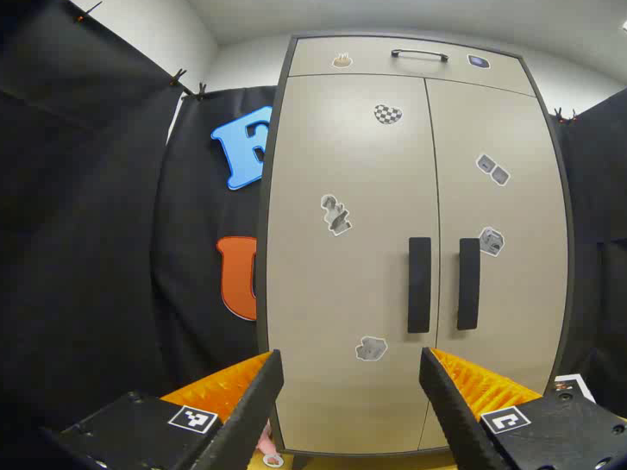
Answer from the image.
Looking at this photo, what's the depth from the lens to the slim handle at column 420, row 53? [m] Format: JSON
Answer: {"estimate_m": 0.381}
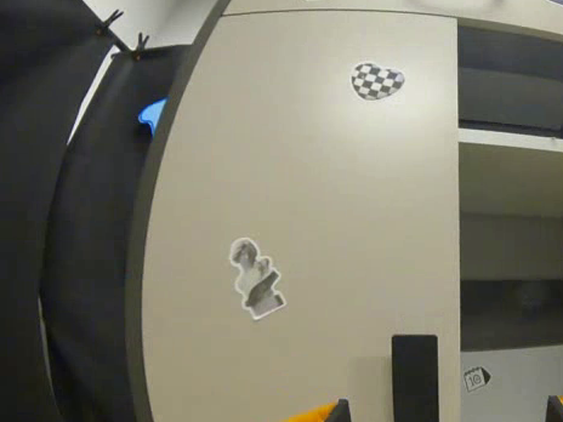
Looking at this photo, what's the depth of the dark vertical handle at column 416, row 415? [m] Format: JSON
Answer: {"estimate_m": 0.188}
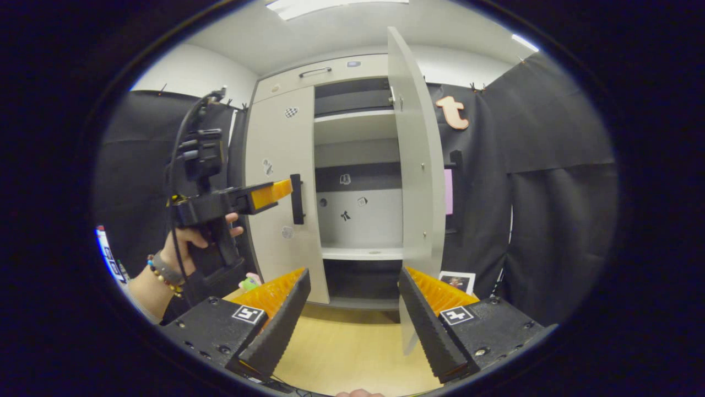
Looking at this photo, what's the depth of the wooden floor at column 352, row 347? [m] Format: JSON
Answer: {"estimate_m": 0.460}
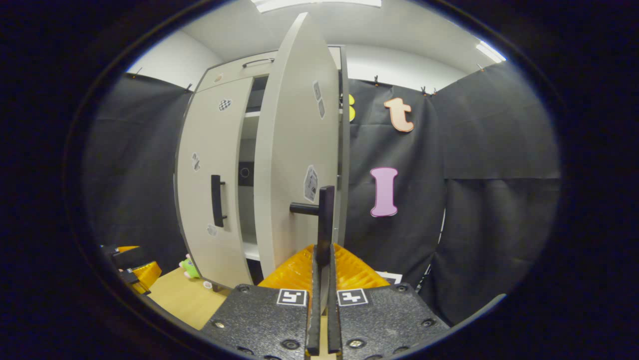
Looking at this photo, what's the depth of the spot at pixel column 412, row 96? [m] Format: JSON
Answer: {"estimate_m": 0.707}
